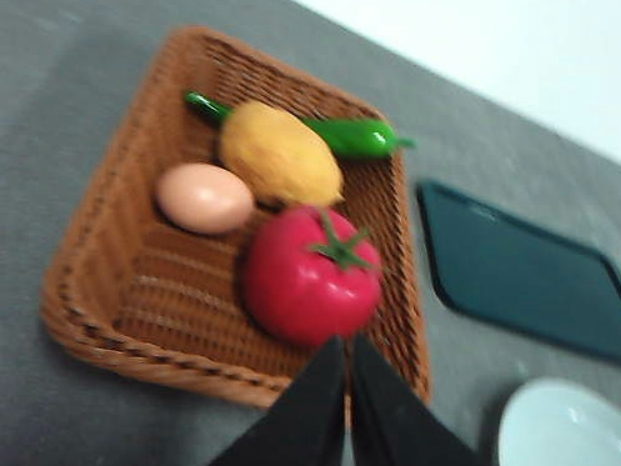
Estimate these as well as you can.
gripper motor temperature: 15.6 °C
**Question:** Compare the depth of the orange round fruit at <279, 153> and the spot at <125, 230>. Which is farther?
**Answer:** the orange round fruit at <279, 153>

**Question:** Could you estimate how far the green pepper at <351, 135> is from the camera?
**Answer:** 0.432 metres

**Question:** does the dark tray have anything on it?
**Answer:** no, the part of it in view looks empty.

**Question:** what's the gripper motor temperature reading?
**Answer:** 15.6 °c

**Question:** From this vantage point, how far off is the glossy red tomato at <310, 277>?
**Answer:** 0.300 metres

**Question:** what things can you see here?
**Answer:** a brown wicker basket holding a tomato, an egg, a green pepper and a lumpy yellow item, plus a dark tray, a white round dish and part of a black gripper.

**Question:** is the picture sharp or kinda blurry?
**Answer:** kinda blurry

